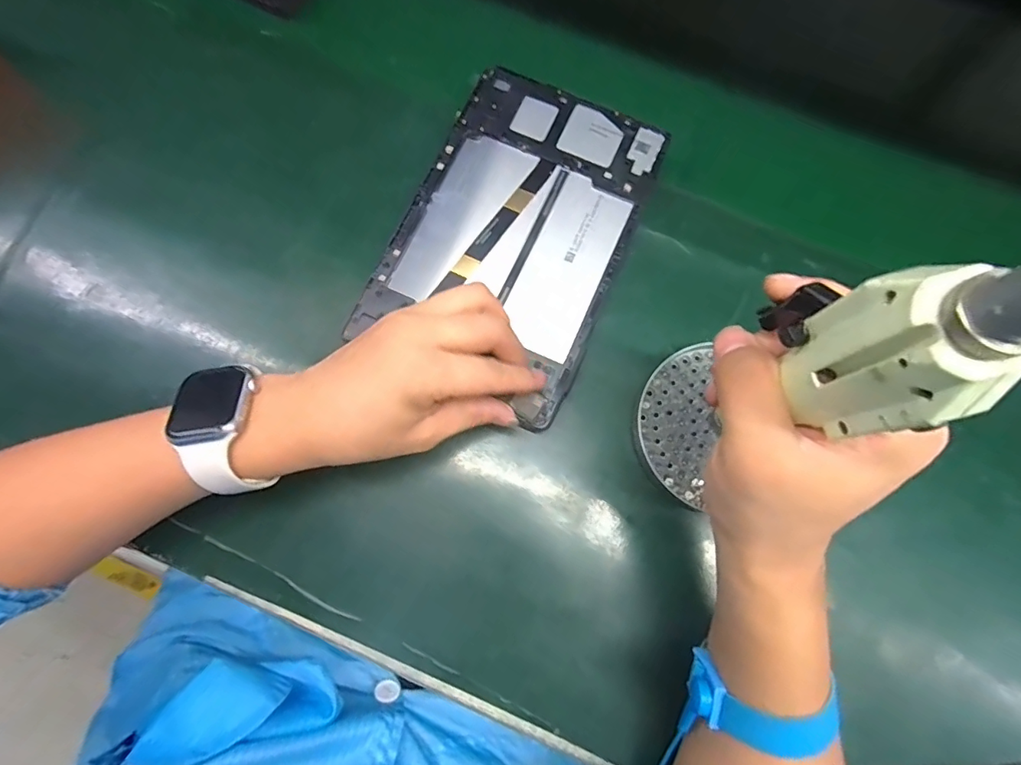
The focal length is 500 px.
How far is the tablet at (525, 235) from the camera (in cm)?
34.7
